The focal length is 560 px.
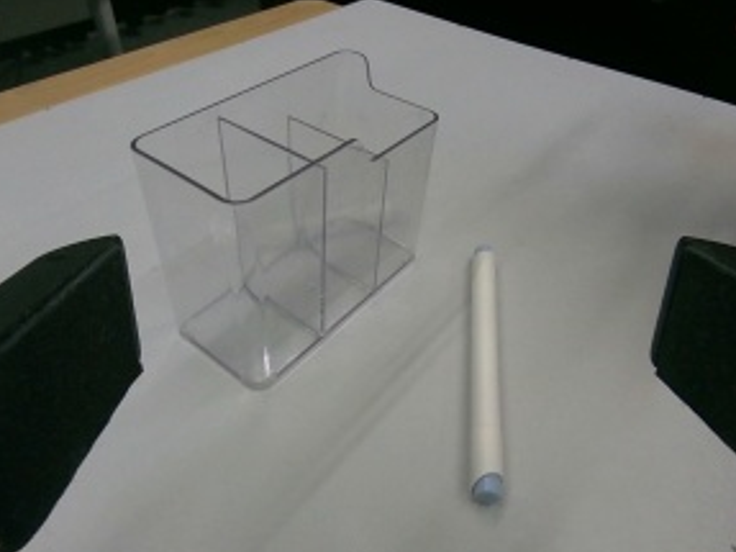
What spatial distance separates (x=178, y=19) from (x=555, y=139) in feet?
8.163

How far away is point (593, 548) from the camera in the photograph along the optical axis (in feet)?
0.671

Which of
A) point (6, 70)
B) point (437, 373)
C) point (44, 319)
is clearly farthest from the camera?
point (6, 70)

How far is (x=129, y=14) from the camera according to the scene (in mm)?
2316

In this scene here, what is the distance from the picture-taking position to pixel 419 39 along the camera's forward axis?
1.916 ft

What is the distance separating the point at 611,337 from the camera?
0.928 ft

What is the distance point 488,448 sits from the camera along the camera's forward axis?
22.1 cm

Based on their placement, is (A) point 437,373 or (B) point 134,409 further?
(A) point 437,373

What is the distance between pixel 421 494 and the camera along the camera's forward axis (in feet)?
0.712

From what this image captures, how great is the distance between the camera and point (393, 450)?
231 millimetres

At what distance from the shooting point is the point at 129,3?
229.7 centimetres

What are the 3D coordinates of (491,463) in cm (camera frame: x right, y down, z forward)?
(4.8, 7.3, 21.6)

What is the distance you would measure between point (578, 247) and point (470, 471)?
0.559ft

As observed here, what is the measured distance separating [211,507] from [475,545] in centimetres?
10.0

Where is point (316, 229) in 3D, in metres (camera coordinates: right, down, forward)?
(-0.020, -0.018, 0.221)

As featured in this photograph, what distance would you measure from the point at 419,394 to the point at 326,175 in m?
0.108

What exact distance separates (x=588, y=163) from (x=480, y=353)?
0.221 metres

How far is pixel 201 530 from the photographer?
0.202 meters

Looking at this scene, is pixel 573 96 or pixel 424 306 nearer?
pixel 424 306

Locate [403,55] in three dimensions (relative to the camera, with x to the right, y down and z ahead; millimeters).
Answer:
(35, -216, 549)

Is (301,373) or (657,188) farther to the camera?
(657,188)

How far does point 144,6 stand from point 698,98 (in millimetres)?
2446

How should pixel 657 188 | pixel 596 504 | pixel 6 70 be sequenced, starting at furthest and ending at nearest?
pixel 6 70, pixel 657 188, pixel 596 504
